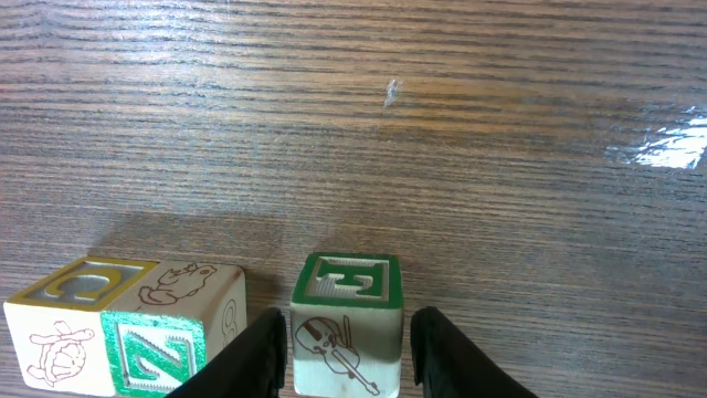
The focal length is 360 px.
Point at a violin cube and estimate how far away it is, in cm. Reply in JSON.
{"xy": [347, 296], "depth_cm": 9.1}
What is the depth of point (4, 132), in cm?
11.7
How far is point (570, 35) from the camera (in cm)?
9.4
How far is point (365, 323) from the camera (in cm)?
8.7
